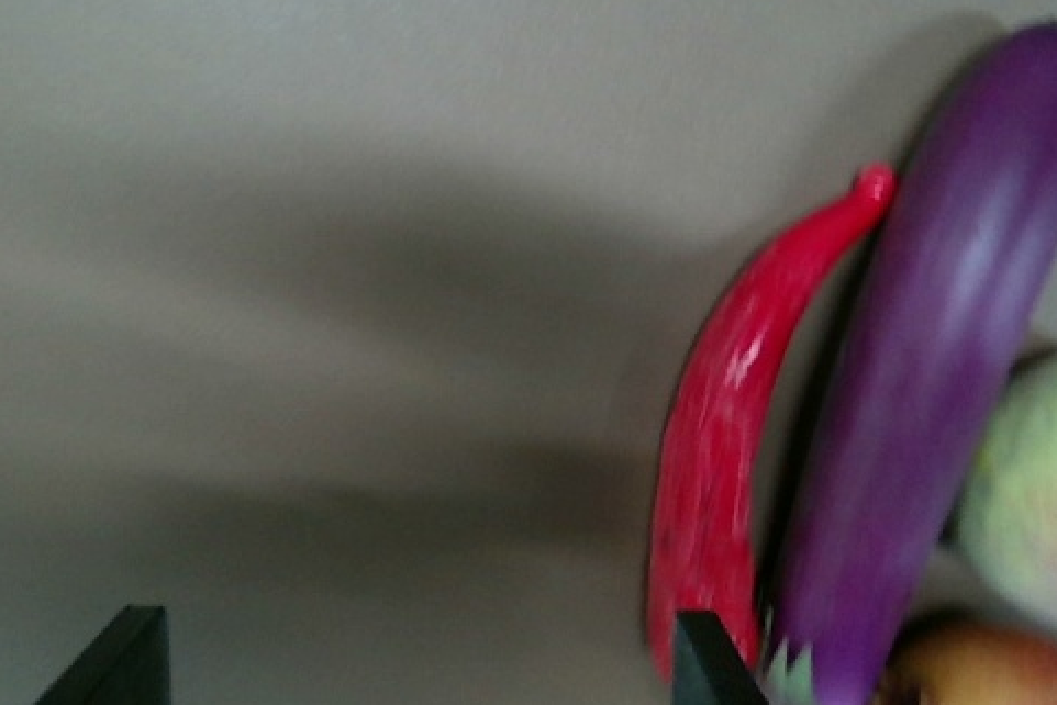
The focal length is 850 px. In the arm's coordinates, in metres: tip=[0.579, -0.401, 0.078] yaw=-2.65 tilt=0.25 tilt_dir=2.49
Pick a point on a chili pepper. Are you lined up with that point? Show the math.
Chili pepper: pixel (702, 554)
Spot straight below the gripper: (409, 434)
Gap right in the picture ~ 0.080 m
Gap up in the picture ~ -0.031 m
Picture right, in the arm's axes = (cos(yaw), sin(yaw)) = (cos(-2.65), sin(-2.65)) = (-0.882, -0.472)
Picture up, in the arm's axes = (-sin(yaw), cos(yaw)) = (0.472, -0.882)
Move = gap right * picture right + gap up * picture up = 0.080 * (-0.882, -0.472) + (-0.031) * (0.472, -0.882) = (-0.085, -0.010) m
New position = tip + move = (0.579, -0.401) + (-0.085, -0.010) = (0.494, -0.411) m
Length of the move = sqrt((-0.085)**2 + (-0.010)**2) = 0.086 m
Lined up (within 0.02 m)? 0.086 >= 0.02, so no
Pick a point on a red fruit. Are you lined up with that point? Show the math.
Red fruit: pixel (970, 692)
Spot straight below the gripper: (409, 434)
Gap right in the picture ~ 0.148 m
Gap up in the picture ~ -0.066 m
Picture right, in the arm's axes = (cos(yaw), sin(yaw)) = (cos(-2.65), sin(-2.65)) = (-0.882, -0.472)
Picture up, in the arm's axes = (-sin(yaw), cos(yaw)) = (0.472, -0.882)
Move = gap right * picture right + gap up * picture up = 0.148 * (-0.882, -0.472) + (-0.066) * (0.472, -0.882) = (-0.162, -0.012) m
New position = tip + move = (0.579, -0.401) + (-0.162, -0.012) = (0.417, -0.413) m
Length of the move = sqrt((-0.162)**2 + (-0.012)**2) = 0.162 m
Lined up (within 0.02 m)? 0.162 >= 0.02, so no
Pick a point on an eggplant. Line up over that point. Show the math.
Eggplant: pixel (970, 236)
Spot straight below the gripper: (409, 434)
Gap right in the picture ~ 0.132 m
Gap up in the picture ~ 0.062 m
Picture right, in the arm's axes = (cos(yaw), sin(yaw)) = (cos(-2.65), sin(-2.65)) = (-0.882, -0.472)
Picture up, in the arm's axes = (-sin(yaw), cos(yaw)) = (0.472, -0.882)
Move = gap right * picture right + gap up * picture up = 0.132 * (-0.882, -0.472) + 0.062 * (0.472, -0.882) = (-0.087, -0.117) m
New position = tip + move = (0.579, -0.401) + (-0.087, -0.117) = (0.492, -0.518) m
Length of the move = sqrt((-0.087)**2 + (-0.117)**2) = 0.146 m
Lined up to begin with (within 0.02 m)? 0.146 >= 0.02, so no
